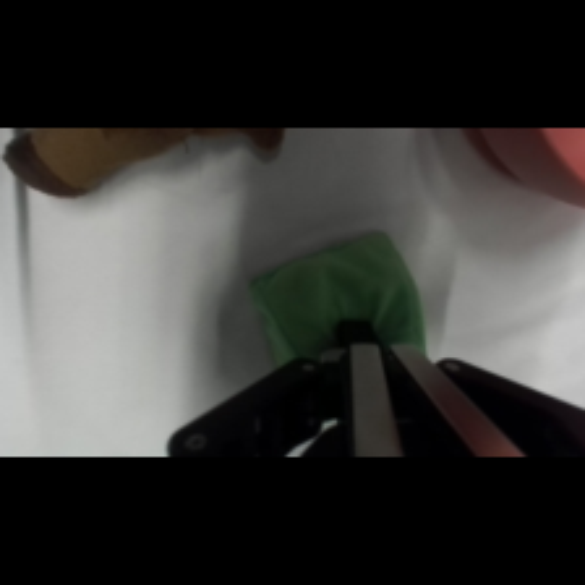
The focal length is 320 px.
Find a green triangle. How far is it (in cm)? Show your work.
Position in the image: (340, 296)
Opposite edges: (268, 334), (414, 286)
Apparent span = √((414 - 268)² + (334 - 286)²) = 154 px
Physical span ≈ 7.9 cm
Depth = focal length × physical span / apparent span = 320 × 7.9 / 154 = 16.4 cm
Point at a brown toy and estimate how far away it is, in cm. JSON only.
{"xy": [92, 155], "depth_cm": 12.5}
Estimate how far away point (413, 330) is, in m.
0.16
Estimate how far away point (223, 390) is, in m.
0.19
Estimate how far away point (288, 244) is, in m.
0.17
